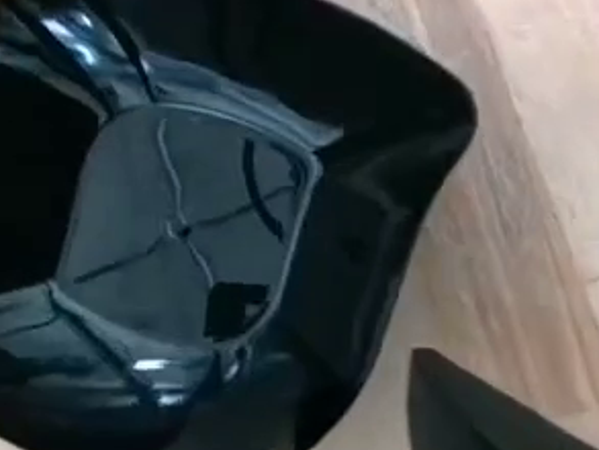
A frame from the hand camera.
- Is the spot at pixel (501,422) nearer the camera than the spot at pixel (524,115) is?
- yes
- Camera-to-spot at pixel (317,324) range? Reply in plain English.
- The spot at pixel (317,324) sits about 9.7 cm away.
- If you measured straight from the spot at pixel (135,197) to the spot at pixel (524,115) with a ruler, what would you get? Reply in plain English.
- Roughly 6.5 cm in a straight line.
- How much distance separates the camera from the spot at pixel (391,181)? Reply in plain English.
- 9.8 cm from the camera.
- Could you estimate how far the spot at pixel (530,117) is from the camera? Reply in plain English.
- Close to 11.2 cm.
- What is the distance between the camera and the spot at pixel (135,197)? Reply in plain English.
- That's 10.6 cm.
